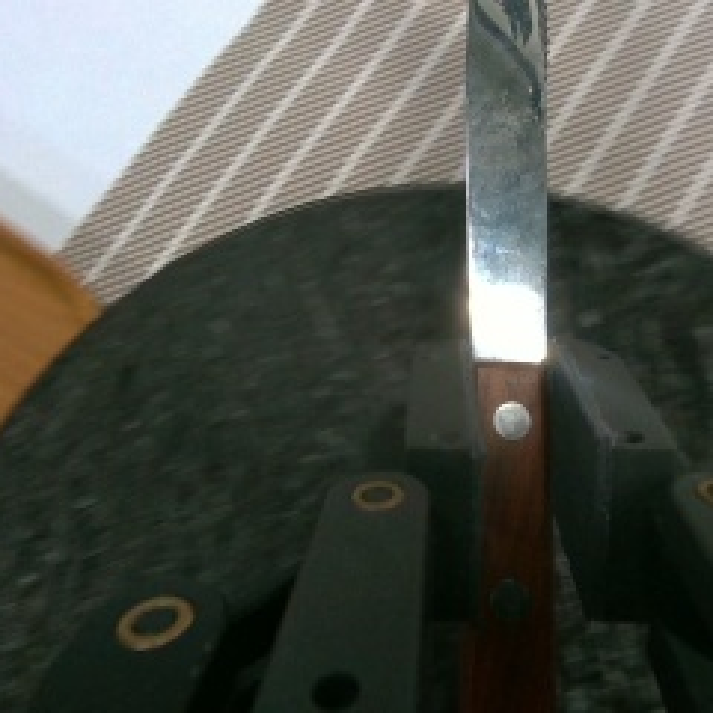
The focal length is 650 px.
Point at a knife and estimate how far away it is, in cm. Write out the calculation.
Location: (509, 646)
Endpoints: (473, 355), (545, 355)
Apparent size = 545 - 473 = 72 px
Physical size ≈ 1.0 cm
Distance = focal length · physical size / apparent size = 650 · 1.0 / 72 = 9.0 cm
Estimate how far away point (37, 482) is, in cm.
12.8
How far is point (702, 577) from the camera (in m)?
0.06
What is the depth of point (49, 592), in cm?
12.6
